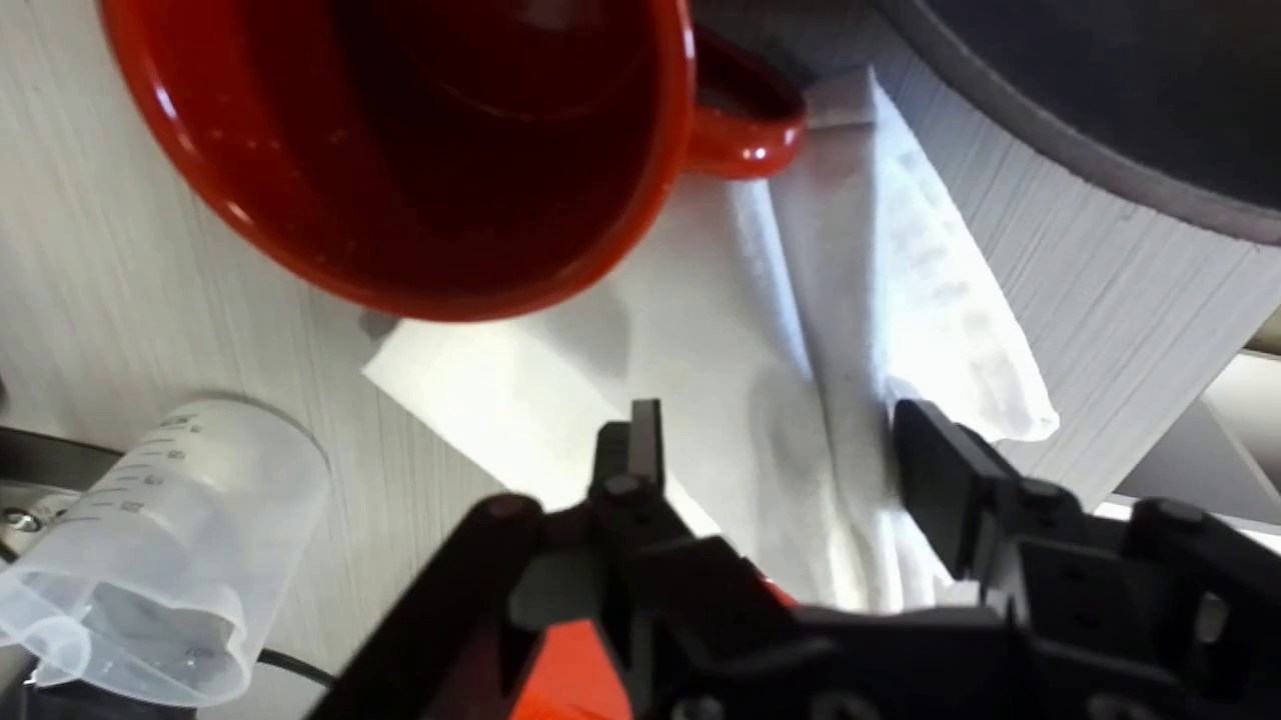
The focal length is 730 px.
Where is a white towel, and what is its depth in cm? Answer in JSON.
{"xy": [720, 329], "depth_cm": 19.1}
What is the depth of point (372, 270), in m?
0.138
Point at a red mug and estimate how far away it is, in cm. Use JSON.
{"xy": [419, 180], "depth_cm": 16.6}
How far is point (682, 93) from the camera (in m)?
0.101
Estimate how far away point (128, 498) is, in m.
0.229
